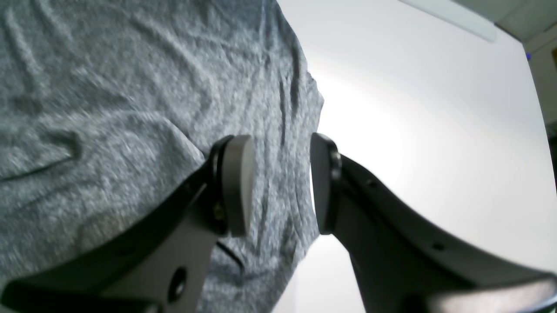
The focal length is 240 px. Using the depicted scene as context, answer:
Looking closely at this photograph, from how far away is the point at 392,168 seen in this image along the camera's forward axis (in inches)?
10.89

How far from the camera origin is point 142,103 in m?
0.211

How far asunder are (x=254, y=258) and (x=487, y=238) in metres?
0.292

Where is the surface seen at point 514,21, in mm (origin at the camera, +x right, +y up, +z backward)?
(440, 253, -436)

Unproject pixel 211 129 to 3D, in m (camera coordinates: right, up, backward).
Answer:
(-0.063, 0.026, -0.222)

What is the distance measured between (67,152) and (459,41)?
1.825 feet

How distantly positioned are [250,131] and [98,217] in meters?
0.140

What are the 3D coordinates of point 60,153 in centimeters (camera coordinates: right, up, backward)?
(-16.5, 0.3, -17.8)

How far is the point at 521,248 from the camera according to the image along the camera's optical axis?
11.96 inches

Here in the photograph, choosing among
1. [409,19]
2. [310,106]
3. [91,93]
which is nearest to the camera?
[91,93]

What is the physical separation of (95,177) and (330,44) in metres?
0.288

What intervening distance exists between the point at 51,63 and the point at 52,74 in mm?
10

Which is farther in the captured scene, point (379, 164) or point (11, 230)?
point (379, 164)

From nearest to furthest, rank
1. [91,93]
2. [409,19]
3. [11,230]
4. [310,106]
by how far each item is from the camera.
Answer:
1. [11,230]
2. [91,93]
3. [310,106]
4. [409,19]

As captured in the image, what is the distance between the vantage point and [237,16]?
26.9 cm

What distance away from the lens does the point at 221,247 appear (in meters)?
0.191

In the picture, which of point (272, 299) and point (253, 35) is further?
point (253, 35)

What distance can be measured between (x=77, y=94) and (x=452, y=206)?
405mm

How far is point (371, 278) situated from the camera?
71mm

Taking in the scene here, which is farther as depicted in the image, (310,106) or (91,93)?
(310,106)

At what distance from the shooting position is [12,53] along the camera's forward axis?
0.191 meters

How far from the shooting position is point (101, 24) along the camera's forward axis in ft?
0.722

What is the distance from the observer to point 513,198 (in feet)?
1.075
